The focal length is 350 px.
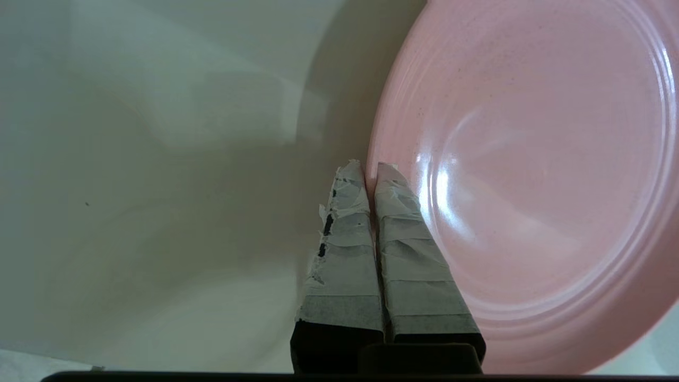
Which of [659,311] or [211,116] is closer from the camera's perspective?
[211,116]

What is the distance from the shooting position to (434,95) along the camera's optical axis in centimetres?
15.1

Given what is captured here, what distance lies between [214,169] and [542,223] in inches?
7.01

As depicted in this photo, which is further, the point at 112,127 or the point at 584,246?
the point at 584,246

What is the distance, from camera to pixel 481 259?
0.19m

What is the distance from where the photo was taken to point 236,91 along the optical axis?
0.12m

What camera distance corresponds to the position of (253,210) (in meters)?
0.13

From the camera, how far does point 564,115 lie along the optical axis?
0.600ft

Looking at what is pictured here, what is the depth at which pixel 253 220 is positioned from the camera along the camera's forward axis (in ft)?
0.44

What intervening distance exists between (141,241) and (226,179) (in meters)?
0.04

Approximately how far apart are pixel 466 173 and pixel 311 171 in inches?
3.34

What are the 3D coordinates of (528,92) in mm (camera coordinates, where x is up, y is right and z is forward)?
(51, 93, 172)

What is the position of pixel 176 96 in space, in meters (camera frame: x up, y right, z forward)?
(0.032, -0.054, 0.113)

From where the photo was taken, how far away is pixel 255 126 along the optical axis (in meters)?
0.12

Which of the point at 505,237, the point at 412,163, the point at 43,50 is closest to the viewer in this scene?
the point at 43,50

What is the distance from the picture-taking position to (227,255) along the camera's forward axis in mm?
134

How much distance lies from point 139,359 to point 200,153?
84 mm

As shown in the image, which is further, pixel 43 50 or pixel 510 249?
pixel 510 249

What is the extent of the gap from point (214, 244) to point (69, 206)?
0.05 metres

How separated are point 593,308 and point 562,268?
0.100 ft

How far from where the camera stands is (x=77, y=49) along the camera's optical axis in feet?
0.34

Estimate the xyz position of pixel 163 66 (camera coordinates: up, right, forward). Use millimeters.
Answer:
(41, -57, 110)

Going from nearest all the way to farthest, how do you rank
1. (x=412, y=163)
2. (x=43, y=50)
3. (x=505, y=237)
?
(x=43, y=50) → (x=412, y=163) → (x=505, y=237)
